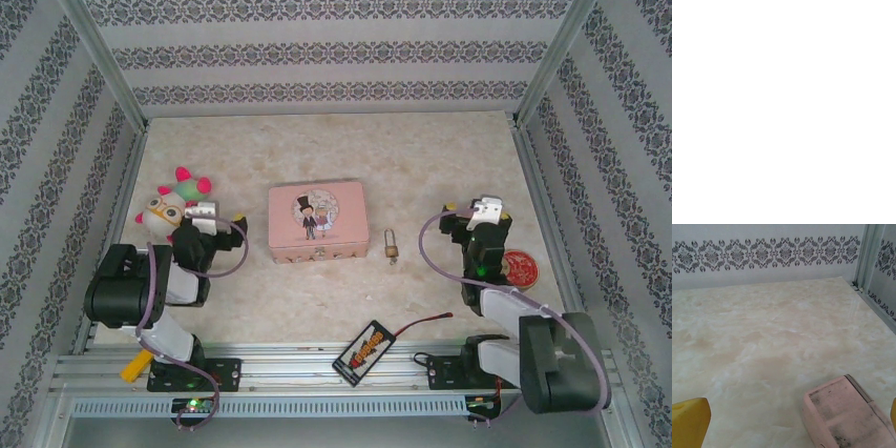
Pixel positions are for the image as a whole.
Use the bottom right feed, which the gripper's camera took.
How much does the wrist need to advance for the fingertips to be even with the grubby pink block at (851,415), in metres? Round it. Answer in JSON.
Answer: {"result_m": 0.04}
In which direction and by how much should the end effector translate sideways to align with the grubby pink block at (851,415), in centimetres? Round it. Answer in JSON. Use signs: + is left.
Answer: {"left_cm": -4}
